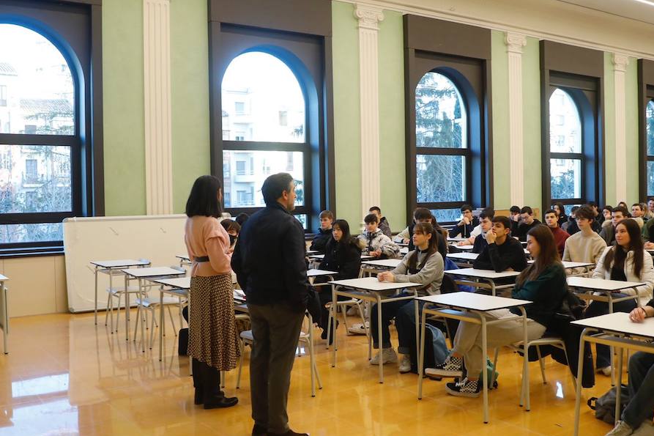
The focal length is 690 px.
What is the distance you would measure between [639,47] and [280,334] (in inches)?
514

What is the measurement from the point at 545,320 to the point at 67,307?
566cm

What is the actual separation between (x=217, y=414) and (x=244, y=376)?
0.92 m

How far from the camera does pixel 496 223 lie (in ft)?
19.6

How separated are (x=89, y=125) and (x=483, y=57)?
661 centimetres

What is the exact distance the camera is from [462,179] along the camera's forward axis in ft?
39.0

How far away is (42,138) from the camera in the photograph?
8205 mm

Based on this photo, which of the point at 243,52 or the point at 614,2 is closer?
the point at 243,52

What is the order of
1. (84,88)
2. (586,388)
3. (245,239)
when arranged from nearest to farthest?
(245,239)
(586,388)
(84,88)

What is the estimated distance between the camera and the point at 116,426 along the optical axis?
418cm

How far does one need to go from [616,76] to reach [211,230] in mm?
11798

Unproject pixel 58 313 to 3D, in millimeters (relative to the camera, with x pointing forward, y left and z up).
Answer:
(7988, 3085, -1102)

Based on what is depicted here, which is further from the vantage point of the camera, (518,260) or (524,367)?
(518,260)

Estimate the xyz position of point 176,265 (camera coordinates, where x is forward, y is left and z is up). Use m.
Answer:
(8.76, 1.90, -0.60)

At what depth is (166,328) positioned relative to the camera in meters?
7.29

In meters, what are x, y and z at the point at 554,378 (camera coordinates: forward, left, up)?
(5.15, -1.69, -1.19)

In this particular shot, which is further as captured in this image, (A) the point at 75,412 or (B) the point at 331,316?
(B) the point at 331,316

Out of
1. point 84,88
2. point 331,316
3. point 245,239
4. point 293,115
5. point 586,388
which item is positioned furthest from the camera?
point 293,115

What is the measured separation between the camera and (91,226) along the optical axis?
811 centimetres

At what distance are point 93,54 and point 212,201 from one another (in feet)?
15.1

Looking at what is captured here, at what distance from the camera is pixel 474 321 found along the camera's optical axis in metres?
4.39

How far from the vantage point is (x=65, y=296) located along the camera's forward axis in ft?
26.5

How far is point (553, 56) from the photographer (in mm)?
12555
